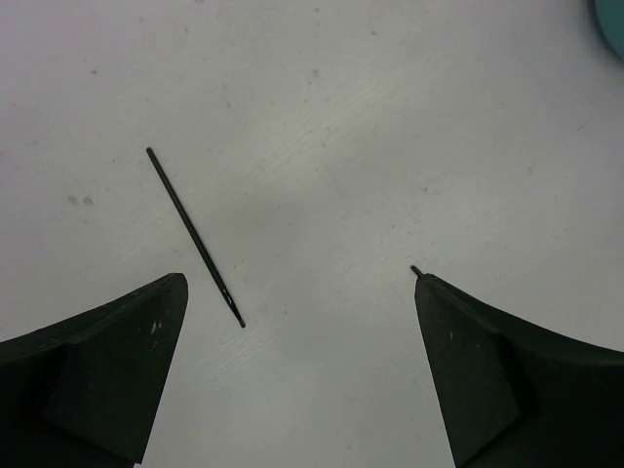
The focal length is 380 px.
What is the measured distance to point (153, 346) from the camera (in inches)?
4.71

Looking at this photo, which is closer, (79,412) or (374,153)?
(79,412)

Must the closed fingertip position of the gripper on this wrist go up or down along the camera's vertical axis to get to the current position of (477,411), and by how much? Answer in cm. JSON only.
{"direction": "down", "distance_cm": 2.7}

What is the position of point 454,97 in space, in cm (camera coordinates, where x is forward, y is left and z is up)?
(32.5, -12.0, 12.1)

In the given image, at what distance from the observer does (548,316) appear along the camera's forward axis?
361mm

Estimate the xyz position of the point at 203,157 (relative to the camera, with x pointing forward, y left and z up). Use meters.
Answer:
(0.302, 0.088, 0.065)

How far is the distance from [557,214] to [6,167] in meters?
0.46

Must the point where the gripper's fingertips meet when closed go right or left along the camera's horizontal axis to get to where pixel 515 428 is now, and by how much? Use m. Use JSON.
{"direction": "right", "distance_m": 0.047}

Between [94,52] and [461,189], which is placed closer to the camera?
[94,52]

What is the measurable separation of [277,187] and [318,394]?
0.18 meters

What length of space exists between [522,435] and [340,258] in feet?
0.83

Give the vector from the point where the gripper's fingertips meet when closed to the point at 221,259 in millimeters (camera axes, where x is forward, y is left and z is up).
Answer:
(164, 70, -1)

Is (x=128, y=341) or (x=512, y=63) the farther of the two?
(x=512, y=63)

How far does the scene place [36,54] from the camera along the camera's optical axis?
0.28m

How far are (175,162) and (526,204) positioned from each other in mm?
307

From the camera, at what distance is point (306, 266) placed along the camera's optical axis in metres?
0.32

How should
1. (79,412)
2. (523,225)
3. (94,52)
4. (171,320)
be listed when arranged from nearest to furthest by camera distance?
1. (79,412)
2. (171,320)
3. (94,52)
4. (523,225)

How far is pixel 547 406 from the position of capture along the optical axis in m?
0.07

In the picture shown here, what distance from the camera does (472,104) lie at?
0.33m

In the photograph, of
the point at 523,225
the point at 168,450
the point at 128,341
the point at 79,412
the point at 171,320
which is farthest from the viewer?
the point at 523,225

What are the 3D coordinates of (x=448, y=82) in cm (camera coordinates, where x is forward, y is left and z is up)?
(32.3, -11.4, 13.4)

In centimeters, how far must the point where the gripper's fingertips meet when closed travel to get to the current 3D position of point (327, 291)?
18.2

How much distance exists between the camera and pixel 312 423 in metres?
0.34

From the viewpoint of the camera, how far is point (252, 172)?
309 mm

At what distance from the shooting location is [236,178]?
1.010 feet

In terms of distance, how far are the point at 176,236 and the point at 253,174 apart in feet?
0.26

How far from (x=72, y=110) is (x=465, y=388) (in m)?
0.32
